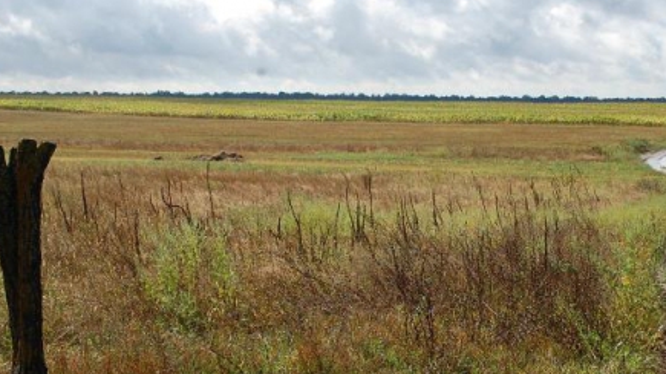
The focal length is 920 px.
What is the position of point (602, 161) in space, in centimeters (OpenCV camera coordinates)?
(1569, -150, 5264)

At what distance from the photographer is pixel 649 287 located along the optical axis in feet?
43.4

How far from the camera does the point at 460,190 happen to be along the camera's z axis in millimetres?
31009

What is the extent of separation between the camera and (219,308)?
11.5 metres

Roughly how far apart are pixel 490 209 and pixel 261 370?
1595 cm

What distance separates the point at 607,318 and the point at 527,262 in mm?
1893

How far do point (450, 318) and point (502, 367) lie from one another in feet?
5.73

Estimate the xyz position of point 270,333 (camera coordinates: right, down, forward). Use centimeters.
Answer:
(-74, 173, 1093)

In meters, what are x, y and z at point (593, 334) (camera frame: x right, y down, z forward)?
(2.86, 1.62, 9.87)

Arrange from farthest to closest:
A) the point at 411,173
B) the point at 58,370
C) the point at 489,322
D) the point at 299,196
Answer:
1. the point at 411,173
2. the point at 299,196
3. the point at 489,322
4. the point at 58,370

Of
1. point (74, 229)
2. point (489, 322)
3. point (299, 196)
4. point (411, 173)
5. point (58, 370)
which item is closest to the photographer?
point (58, 370)

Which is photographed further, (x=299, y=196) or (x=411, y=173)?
(x=411, y=173)

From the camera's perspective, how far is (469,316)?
10802 mm

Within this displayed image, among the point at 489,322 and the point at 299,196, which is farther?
the point at 299,196

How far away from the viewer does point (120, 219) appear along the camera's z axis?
58.2 feet

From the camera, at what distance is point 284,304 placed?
38.6ft

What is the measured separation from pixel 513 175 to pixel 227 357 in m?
31.7

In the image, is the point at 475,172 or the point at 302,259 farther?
the point at 475,172

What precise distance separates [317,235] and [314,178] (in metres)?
18.1

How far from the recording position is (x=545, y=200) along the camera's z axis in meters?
26.2

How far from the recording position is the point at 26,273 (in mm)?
5614

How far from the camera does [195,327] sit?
11279 mm

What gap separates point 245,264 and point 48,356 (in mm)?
4434
